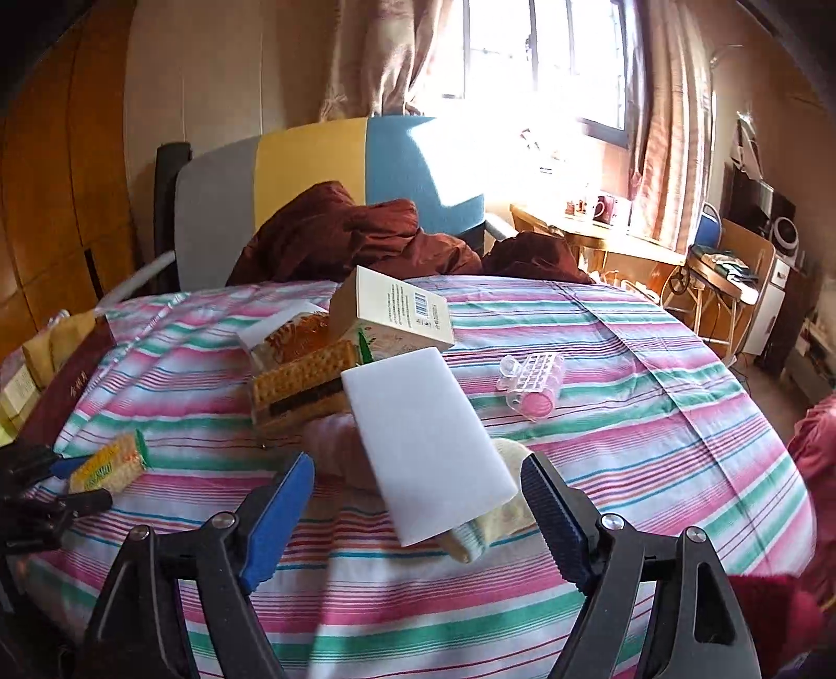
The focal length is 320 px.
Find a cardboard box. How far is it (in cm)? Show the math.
Position in the image: (397, 313)
Opposite edges: (332, 303), (451, 346)
Apparent span = sqrt((451 - 332)^2 + (346 - 303)^2) = 127 px
True span ≈ 10.6 cm
Depth = focal length * true span / apparent span = 320 * 10.6 / 127 = 26.7 cm
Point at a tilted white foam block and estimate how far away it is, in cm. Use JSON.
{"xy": [428, 438], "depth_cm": 15.0}
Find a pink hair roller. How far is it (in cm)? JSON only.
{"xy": [533, 381], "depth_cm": 25.0}
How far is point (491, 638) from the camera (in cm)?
11.4
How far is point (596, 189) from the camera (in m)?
1.079
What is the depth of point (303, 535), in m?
0.163
